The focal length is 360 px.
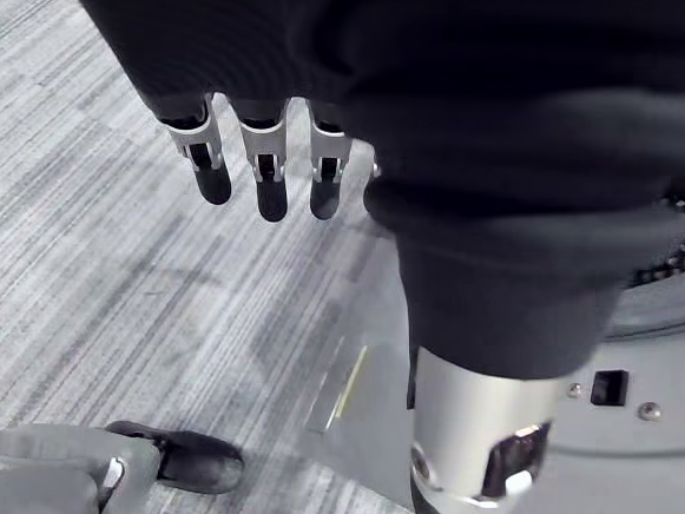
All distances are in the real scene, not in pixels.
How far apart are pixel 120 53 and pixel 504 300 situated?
97 mm

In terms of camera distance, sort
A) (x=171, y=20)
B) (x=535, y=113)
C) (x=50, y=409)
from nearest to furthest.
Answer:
1. (x=535, y=113)
2. (x=171, y=20)
3. (x=50, y=409)

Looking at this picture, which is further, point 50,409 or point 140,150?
point 140,150

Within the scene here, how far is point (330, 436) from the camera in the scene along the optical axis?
1.656ft

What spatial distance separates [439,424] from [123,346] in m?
0.520

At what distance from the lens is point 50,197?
516 millimetres

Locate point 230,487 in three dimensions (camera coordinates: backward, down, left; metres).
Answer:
(-0.454, 0.298, 0.145)

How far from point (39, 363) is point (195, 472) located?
0.797ft

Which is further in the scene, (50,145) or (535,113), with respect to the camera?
(50,145)

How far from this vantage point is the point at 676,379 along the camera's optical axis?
139mm

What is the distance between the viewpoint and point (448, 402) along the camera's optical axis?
0.073m

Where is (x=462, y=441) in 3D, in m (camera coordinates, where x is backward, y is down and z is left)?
(-0.075, 0.039, -0.026)

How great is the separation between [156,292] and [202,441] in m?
0.214

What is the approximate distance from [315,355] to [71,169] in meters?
0.466

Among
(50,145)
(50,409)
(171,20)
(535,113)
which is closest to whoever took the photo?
(535,113)

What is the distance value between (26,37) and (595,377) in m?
0.889

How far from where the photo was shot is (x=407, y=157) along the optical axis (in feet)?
0.192

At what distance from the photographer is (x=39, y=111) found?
55.3 cm

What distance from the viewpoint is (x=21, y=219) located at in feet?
1.631

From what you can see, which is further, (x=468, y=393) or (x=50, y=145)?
(x=50, y=145)

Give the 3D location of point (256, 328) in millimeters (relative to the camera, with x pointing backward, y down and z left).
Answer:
(-532, 108, 131)

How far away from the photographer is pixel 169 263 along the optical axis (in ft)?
1.735

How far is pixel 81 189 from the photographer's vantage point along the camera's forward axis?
53.1 centimetres
